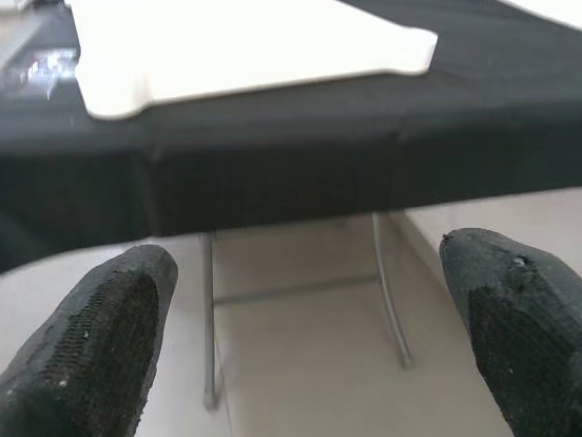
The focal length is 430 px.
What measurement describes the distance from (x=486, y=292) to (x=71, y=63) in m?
0.498

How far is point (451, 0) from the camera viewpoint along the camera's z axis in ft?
2.694

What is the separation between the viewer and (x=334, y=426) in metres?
0.868

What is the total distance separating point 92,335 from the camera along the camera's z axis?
65 millimetres

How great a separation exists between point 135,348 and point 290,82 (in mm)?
364

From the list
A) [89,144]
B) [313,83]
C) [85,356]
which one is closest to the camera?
[85,356]

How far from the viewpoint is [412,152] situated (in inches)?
14.90

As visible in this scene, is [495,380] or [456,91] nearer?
[495,380]

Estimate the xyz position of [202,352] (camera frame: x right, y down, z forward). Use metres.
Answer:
(-0.209, 0.315, 1.004)

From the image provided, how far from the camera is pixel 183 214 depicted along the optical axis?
344mm

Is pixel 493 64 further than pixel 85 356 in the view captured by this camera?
Yes

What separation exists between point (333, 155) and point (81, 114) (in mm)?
210

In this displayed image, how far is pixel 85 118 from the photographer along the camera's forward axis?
331mm

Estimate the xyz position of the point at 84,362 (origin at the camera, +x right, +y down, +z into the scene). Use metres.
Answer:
(-0.030, 0.021, 0.062)

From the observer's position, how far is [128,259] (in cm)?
8.4

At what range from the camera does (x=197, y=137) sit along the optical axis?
1.064 feet

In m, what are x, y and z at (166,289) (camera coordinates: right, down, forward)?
(-0.027, 0.015, 0.091)

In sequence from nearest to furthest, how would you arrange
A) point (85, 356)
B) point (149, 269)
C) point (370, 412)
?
1. point (85, 356)
2. point (149, 269)
3. point (370, 412)

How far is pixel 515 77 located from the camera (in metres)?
0.460

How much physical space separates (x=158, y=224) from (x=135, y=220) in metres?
0.018

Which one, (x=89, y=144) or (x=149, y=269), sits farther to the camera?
(x=89, y=144)

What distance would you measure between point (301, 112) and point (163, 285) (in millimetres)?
290

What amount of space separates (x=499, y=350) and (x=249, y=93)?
1.131 ft
